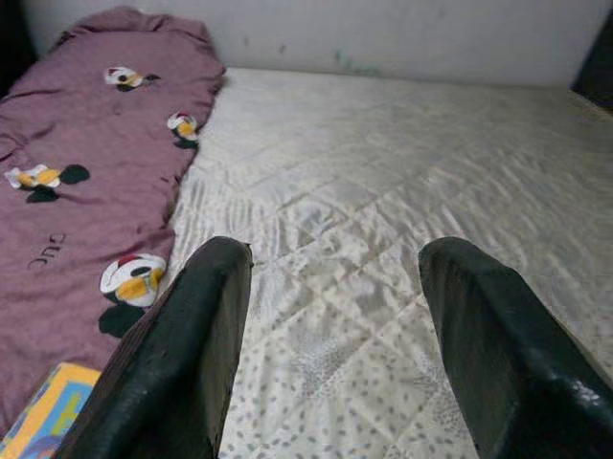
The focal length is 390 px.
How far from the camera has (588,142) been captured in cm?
105.2

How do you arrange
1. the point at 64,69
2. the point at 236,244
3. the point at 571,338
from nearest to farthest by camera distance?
the point at 571,338
the point at 236,244
the point at 64,69

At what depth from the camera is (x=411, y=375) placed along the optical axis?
1.540 ft

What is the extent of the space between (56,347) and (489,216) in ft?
2.347

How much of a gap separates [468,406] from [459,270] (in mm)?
27

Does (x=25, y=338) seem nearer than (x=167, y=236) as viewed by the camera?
Yes

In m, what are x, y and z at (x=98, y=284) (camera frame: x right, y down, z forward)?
(-0.274, 0.075, 0.509)

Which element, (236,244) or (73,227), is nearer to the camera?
(236,244)

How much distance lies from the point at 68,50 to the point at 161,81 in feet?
0.899

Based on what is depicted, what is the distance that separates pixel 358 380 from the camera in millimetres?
460

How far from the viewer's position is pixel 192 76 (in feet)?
3.434

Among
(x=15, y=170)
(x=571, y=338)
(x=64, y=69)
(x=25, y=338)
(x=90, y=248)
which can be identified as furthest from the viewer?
(x=64, y=69)

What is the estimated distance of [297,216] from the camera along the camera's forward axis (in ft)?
2.276

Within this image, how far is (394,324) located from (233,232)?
29.3cm

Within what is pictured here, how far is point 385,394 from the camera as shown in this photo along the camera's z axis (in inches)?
17.65

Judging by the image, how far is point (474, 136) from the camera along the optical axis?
102.3cm

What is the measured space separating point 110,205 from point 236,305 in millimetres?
639

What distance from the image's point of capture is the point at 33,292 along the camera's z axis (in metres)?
0.493

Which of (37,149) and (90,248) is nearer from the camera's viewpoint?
(90,248)

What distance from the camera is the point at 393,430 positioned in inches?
16.43

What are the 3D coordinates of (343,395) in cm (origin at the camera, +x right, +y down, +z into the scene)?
(4.0, 19.1, 44.4)

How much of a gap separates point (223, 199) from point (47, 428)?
429 mm

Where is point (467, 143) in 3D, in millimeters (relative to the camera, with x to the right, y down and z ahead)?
(401, -209, 983)
